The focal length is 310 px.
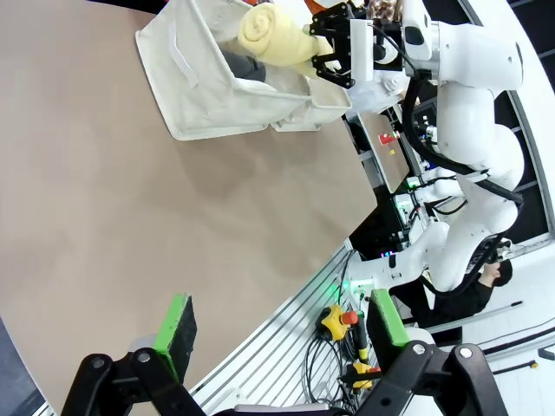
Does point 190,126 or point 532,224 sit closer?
point 190,126

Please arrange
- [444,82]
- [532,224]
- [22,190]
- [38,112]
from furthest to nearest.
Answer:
[532,224], [444,82], [38,112], [22,190]

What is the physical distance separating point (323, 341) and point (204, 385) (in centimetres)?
44.7

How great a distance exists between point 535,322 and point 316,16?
343.8cm

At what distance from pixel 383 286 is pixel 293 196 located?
0.558 meters

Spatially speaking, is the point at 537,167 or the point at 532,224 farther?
the point at 532,224

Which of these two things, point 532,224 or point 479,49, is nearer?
point 479,49

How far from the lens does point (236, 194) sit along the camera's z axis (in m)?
0.523

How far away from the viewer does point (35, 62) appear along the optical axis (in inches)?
10.91

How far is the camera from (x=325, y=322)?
0.826m

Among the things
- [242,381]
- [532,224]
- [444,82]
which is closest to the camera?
[444,82]

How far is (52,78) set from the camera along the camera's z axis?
0.296 meters

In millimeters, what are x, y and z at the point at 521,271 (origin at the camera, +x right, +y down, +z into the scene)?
(3194, 764, 3149)

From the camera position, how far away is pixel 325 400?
752 mm

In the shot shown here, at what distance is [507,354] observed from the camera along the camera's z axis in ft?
7.372

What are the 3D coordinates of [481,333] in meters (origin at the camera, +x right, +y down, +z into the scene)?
(2.169, 1.268, 2.644)

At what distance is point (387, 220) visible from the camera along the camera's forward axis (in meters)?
2.075

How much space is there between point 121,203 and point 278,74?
1.426ft

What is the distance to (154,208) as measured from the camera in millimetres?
382

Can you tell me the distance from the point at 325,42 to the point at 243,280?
15.79 inches

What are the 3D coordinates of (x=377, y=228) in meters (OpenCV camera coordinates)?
(0.720, 0.109, 2.149)

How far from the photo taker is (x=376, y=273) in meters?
1.026

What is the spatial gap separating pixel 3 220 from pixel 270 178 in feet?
1.576
